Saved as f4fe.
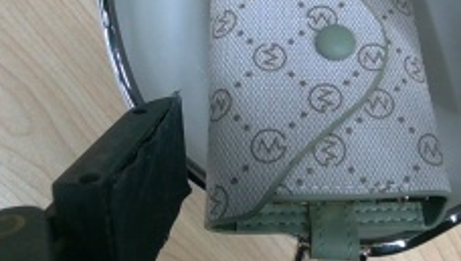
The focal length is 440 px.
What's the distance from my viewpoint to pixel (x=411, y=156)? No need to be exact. 4 inches
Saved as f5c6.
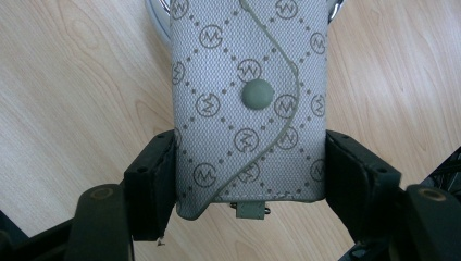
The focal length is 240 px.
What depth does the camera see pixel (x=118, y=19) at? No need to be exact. 8 inches
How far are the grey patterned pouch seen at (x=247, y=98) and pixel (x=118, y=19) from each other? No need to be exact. 7 inches
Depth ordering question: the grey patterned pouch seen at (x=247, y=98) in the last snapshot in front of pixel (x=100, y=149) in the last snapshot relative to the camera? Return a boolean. true
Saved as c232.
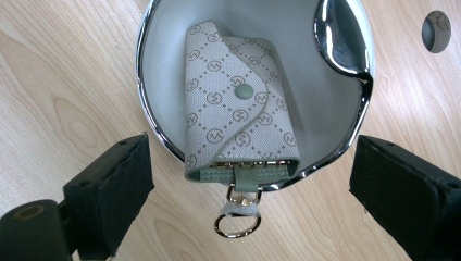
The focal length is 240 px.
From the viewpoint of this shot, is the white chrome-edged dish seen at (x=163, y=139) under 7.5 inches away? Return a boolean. true
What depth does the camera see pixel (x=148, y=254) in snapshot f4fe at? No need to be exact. 3 inches
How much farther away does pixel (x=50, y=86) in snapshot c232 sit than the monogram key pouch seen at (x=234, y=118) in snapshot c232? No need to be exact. 2 inches
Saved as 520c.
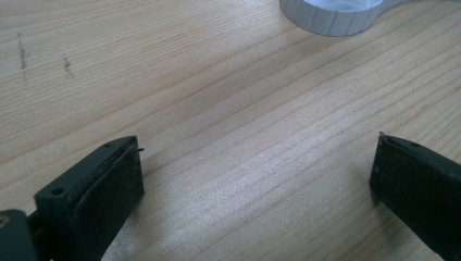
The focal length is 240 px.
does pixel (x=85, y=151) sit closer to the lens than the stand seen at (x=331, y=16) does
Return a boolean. true
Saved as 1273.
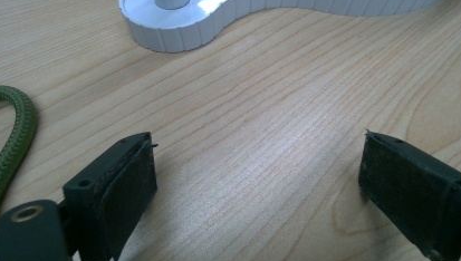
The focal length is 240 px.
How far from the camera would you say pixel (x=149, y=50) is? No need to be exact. 5 inches
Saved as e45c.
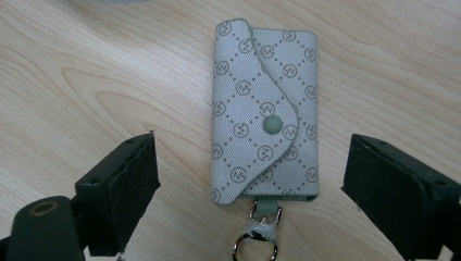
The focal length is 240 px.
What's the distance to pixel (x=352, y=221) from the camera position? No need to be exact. 6 inches
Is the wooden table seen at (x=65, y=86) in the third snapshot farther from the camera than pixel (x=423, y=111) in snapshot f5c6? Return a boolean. false
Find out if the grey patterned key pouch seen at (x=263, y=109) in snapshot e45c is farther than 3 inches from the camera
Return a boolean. true
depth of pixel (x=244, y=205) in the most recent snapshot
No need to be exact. 6 inches
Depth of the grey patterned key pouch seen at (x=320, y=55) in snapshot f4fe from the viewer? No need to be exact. 4 inches
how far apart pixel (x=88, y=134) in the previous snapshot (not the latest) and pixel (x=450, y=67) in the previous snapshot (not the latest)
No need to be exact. 7 inches
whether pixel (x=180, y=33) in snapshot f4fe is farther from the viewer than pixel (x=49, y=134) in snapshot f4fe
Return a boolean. false
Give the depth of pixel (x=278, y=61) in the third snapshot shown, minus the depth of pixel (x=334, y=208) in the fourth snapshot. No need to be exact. 3 inches
